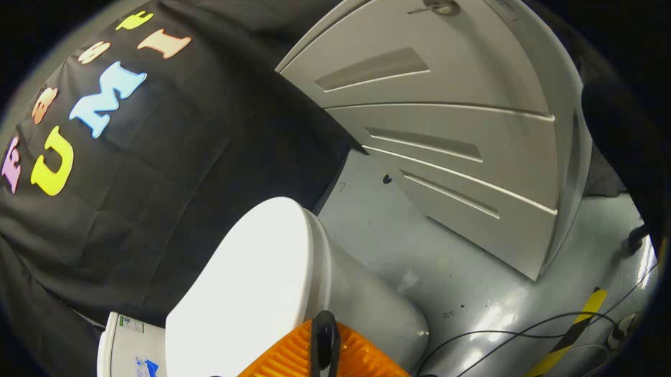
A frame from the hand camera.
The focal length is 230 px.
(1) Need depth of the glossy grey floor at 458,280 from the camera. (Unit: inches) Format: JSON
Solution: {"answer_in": 17.0}
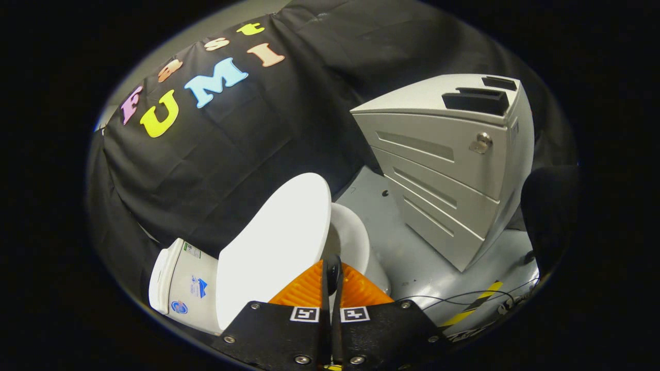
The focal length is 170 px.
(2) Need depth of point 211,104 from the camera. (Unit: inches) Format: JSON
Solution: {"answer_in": 26.4}
